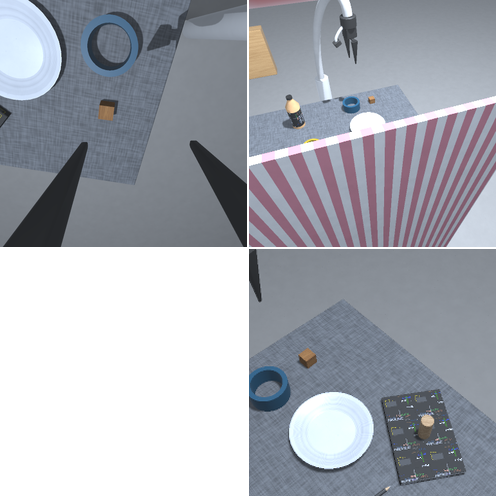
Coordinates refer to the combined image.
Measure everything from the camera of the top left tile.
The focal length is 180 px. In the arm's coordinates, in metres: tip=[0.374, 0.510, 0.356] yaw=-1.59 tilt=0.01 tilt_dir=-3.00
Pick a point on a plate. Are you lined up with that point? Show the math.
Plate: pixel (27, 51)
Spot straight below the gripper: (127, 72)
Gap right in the image ≈ -0.197 m
Gap up in the image ≈ 0.044 m
Image right, in the arm's axes = (cos(yaw), sin(yaw)) = (cos(-1.59), sin(-1.59)) = (-0.019, -1.000)
Image up, in the arm's axes = (-sin(yaw), cos(yaw)) = (1.000, -0.019)
Move = gap right * image right + gap up * image up = -0.197 * (-0.019, -1.000) + 0.044 * (1.000, -0.019) = (0.048, 0.196) m
Target = tip + move = (0.374, 0.510) + (0.048, 0.196) = (0.422, 0.706) m
Length of the move = sqrt(0.048^2 + 0.196^2) = 0.202 m
Lined up (within 0.02 m)? 0.202 >= 0.02, so no
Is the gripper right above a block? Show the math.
Block: pixel (106, 110)
Spot straight below the gripper: (127, 72)
Gap right in the image ≈ -0.047 m
Gap up in the image ≈ -0.072 m
Image right, in the arm's axes = (cos(yaw), sin(yaw)) = (cos(-1.59), sin(-1.59)) = (-0.019, -1.000)
Image up, in the arm's axes = (-sin(yaw), cos(yaw)) = (1.000, -0.019)
Move = gap right * image right + gap up * image up = -0.047 * (-0.019, -1.000) + (-0.072) * (1.000, -0.019) = (-0.071, 0.048) m
Target = tip + move = (0.374, 0.510) + (-0.071, 0.048) = (0.303, 0.558) m
Length of the move = sqrt((-0.071)^2 + 0.048^2) = 0.086 m
Lined up (within 0.02 m)? 0.086 >= 0.02, so no
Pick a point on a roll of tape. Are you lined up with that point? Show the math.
Roll of tape: pixel (88, 49)
Spot straight below the gripper: (127, 72)
Gap right in the image ≈ -0.070 m
Gap up in the image ≈ 0.048 m
Image right, in the arm's axes = (cos(yaw), sin(yaw)) = (cos(-1.59), sin(-1.59)) = (-0.019, -1.000)
Image up, in the arm's axes = (-sin(yaw), cos(yaw)) = (1.000, -0.019)
Move = gap right * image right + gap up * image up = -0.070 * (-0.019, -1.000) + 0.048 * (1.000, -0.019) = (0.049, 0.069) m
Target = tip + move = (0.374, 0.510) + (0.049, 0.069) = (0.423, 0.579) m
Length of the move = sqrt(0.049^2 + 0.069^2) = 0.085 m
Lined up (within 0.02 m)? 0.085 >= 0.02, so no
